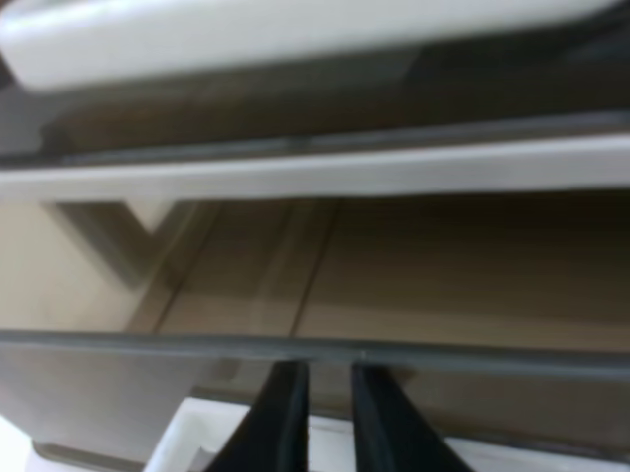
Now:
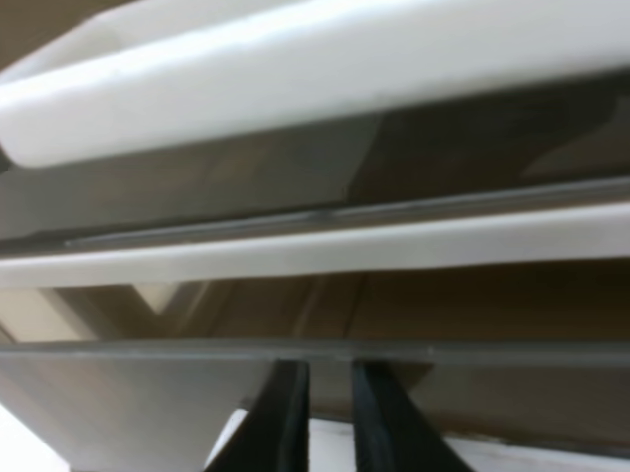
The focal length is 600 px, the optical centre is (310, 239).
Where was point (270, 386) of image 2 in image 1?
on the gripper
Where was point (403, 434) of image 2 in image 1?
on the gripper
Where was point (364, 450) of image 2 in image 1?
on the gripper
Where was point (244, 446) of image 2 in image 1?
on the gripper
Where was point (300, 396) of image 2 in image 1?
on the gripper
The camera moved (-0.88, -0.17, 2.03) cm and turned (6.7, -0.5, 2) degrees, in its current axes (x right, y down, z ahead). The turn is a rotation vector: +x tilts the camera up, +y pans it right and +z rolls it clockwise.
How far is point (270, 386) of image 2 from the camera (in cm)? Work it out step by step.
Match in image 1: it moves with the camera, so can't triangulate
Estimated depth ≈ 10.3 cm
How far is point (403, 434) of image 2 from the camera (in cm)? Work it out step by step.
Match in image 1: it moves with the camera, so can't triangulate
Estimated depth ≈ 8.6 cm
